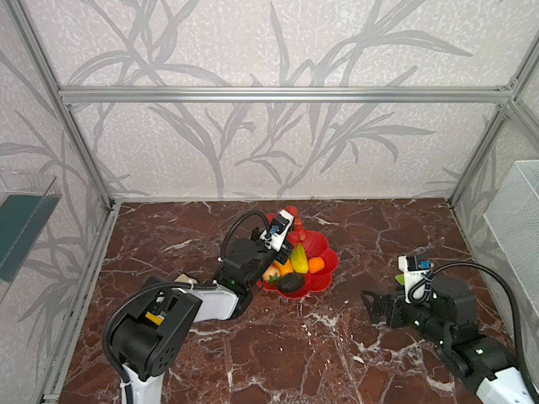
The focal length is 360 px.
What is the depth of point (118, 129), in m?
1.06
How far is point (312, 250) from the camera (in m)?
1.09
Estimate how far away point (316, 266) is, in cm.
102.1
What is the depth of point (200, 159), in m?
1.16
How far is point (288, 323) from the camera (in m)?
0.95
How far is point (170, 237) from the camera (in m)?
1.14
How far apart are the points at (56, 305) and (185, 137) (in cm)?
59.7
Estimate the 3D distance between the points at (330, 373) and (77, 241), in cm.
82.9
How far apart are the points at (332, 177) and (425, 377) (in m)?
0.66
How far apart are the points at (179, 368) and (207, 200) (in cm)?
57.7
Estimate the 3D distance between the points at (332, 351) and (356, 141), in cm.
62.3
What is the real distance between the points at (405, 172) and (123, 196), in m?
0.96
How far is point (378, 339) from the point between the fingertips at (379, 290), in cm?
19.4
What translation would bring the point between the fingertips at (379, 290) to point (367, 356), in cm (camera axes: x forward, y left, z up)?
9.4, -0.1, -17.9
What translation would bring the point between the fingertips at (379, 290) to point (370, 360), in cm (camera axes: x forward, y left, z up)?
9.2, -0.8, -18.8
